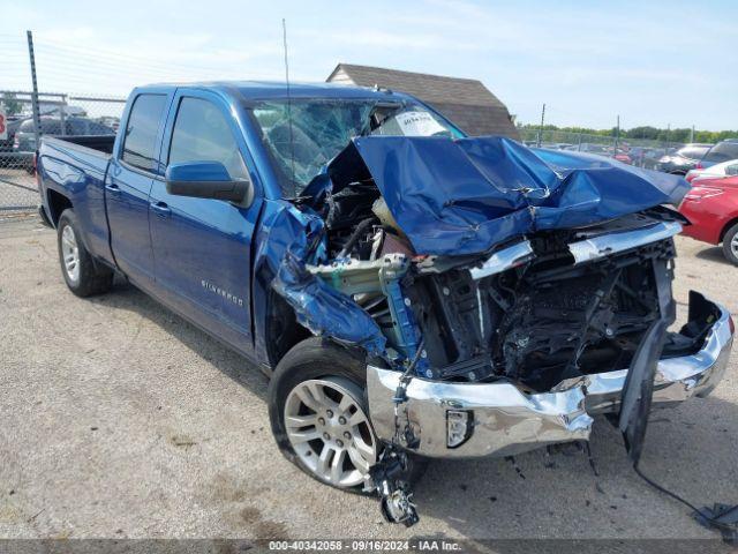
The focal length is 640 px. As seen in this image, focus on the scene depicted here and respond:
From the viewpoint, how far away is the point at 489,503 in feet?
10.2

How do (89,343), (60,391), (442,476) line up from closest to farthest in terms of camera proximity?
(442,476)
(60,391)
(89,343)

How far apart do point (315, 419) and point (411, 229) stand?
3.59ft

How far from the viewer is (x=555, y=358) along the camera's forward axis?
3.27m

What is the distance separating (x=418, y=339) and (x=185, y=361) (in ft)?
8.06

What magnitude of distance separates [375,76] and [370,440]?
19993mm

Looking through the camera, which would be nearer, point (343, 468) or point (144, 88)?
point (343, 468)

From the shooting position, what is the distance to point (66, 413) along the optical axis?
12.8 feet

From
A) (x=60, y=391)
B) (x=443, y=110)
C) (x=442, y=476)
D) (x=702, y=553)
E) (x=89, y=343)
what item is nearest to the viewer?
(x=702, y=553)

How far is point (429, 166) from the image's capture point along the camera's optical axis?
9.70ft

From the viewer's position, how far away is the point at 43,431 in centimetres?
370

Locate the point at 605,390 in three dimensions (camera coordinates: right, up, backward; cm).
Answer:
(102, -49, -277)

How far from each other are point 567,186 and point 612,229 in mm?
290

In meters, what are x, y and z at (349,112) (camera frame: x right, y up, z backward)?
(-0.12, 1.06, -4.14)

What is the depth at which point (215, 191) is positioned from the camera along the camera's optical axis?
3.28 m

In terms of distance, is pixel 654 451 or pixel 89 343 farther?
pixel 89 343

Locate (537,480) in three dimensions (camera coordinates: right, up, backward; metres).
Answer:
(0.88, -1.05, -3.32)

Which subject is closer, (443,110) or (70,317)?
(70,317)

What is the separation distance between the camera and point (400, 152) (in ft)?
9.67

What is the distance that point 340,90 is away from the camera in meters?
4.35

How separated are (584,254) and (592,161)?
1.02 metres

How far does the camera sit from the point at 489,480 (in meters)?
3.29

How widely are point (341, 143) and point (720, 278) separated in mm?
5486
